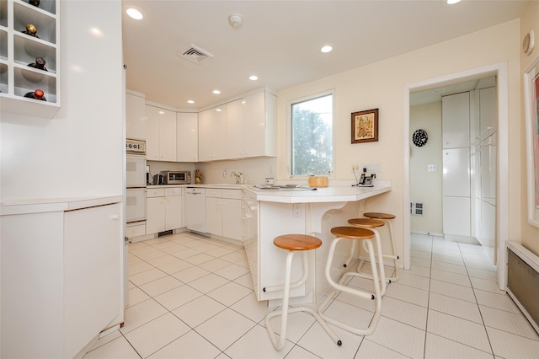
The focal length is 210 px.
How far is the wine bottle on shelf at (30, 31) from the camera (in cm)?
112.4
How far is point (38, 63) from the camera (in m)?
1.117
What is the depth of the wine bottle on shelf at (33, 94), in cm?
108.8
